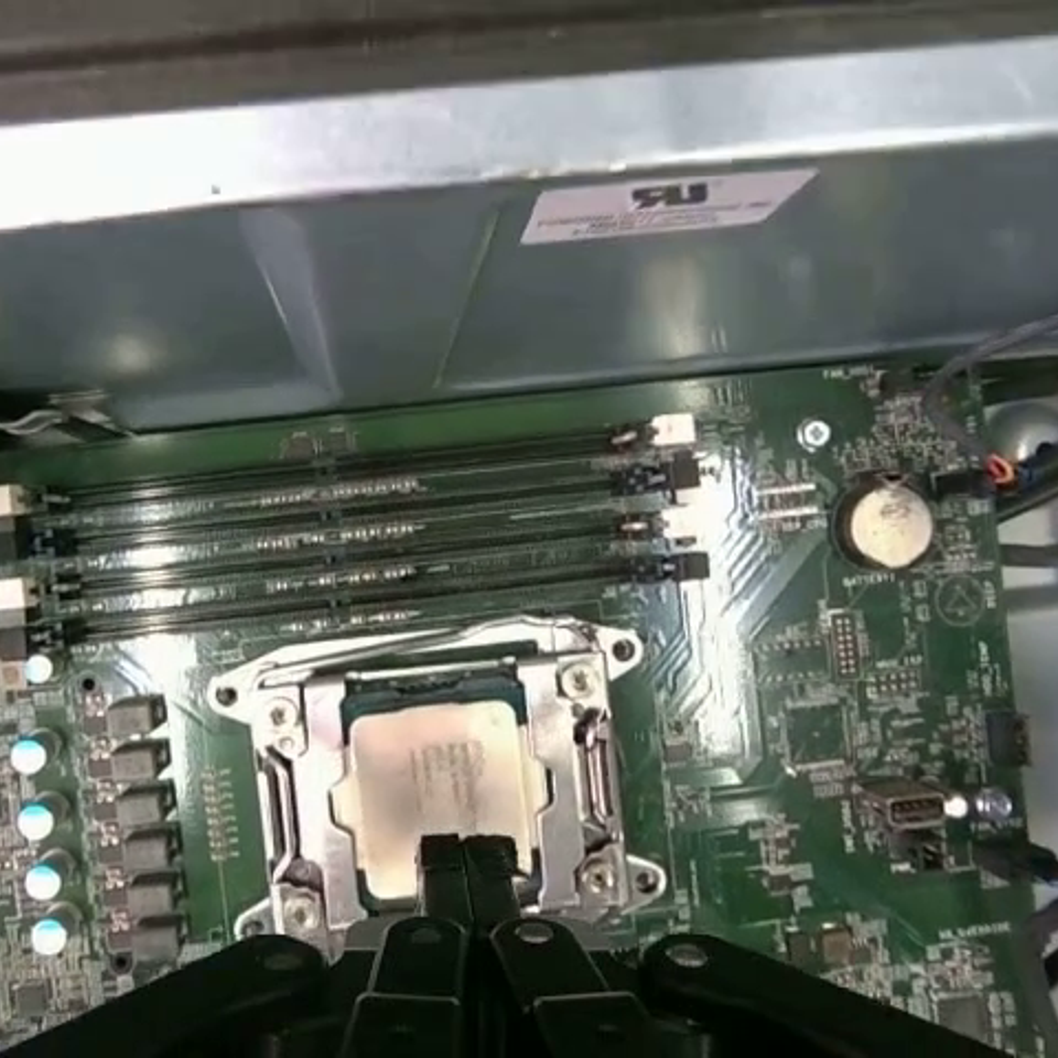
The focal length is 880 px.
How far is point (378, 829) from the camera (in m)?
0.199
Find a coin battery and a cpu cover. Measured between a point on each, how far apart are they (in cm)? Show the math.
Coin battery: at (882, 525), depth ≈ 20.5 cm
Cpu cover: at (285, 776), depth ≈ 20.1 cm
Offset in the image plane ≈ 15.2 cm
Depth offset = 20.5 - 20.1 = 0.4 cm
Distance = √(offset in the image plane² + depth offset²) = √(15.2² + 0.4²) = 15.2 cm
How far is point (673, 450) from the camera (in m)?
0.196
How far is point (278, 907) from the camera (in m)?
0.201
